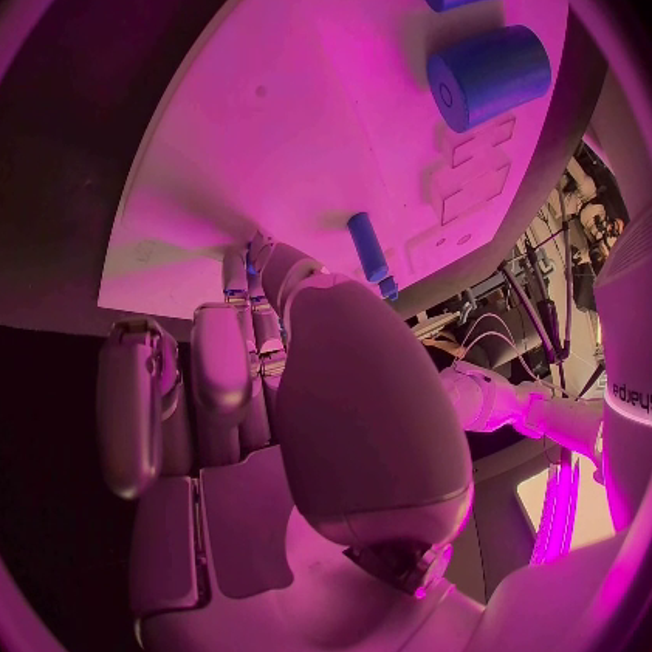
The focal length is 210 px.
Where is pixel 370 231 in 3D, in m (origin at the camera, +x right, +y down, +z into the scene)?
(0.031, -0.051, 0.133)

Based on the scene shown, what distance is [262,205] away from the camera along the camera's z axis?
0.369 ft

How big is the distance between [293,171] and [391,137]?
0.192 feet

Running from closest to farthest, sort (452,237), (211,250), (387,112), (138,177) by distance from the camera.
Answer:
(138,177) → (387,112) → (211,250) → (452,237)

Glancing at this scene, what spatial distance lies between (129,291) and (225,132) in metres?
0.130

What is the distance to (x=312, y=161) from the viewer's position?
9.9 centimetres

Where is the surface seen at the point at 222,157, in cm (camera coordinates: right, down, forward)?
(-4.7, -6.3, 7.6)

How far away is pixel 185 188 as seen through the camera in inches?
3.10

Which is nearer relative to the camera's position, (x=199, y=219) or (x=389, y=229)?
(x=199, y=219)

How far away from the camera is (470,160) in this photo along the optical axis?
107 millimetres

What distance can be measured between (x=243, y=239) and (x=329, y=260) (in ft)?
0.298

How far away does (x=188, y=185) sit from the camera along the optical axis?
0.257ft

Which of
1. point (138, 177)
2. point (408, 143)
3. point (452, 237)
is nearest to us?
point (138, 177)

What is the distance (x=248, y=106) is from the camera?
6.1 cm

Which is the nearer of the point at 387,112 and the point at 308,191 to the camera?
the point at 387,112

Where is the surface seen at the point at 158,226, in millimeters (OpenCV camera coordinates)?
(-95, -45, 88)

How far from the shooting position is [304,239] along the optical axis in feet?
0.518

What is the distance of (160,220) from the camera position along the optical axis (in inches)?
3.38

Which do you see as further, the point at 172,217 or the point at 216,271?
the point at 216,271

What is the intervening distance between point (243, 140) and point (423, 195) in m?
0.143

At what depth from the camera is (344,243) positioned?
181 mm

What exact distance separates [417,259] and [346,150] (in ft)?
0.604

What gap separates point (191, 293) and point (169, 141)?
12.1 centimetres
